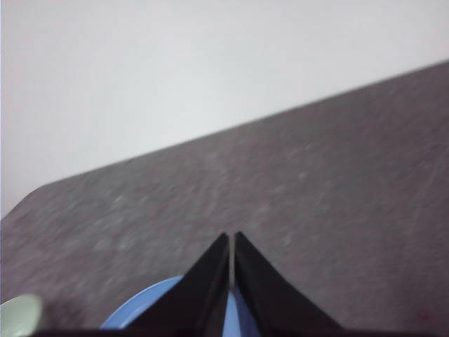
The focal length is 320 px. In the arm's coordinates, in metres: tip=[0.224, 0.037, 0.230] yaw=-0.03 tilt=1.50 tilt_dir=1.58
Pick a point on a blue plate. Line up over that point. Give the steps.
Blue plate: pixel (142, 300)
Spot straight below the gripper: below the image
Error right in the image: about -0.199 m
Error up in the image: about 0.182 m
Image right, in the arm's axes = (cos(yaw), sin(yaw)) = (cos(-0.03), sin(-0.03)) = (1.000, -0.030)
Image up, in the arm's axes = (-sin(yaw), cos(yaw)) = (0.030, 1.000)
Move = error right * image right + error up * image up = -0.199 * (1.000, -0.030) + 0.182 * (0.030, 1.000) = (-0.194, 0.188) m
Goal = tip + move = (0.224, 0.037) + (-0.194, 0.188) = (0.030, 0.225) m
Distance to move = sqrt((-0.194)^2 + 0.188^2) = 0.270 m
Lined up before the move (within 0.02 m)? 0.270 >= 0.02, so no
